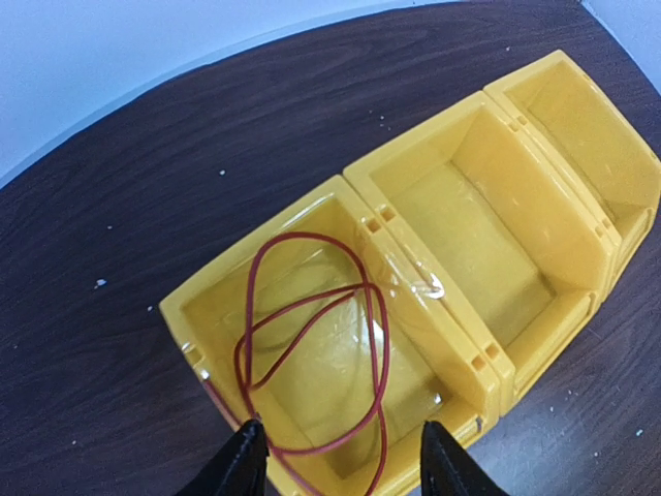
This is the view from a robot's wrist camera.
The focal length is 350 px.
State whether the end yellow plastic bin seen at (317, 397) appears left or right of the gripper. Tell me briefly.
Pretty sure it's left.

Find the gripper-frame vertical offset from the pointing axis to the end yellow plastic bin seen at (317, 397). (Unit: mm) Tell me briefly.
It's 92 mm down in the gripper's frame.

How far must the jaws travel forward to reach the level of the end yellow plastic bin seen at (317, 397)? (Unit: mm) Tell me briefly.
103 mm or so.

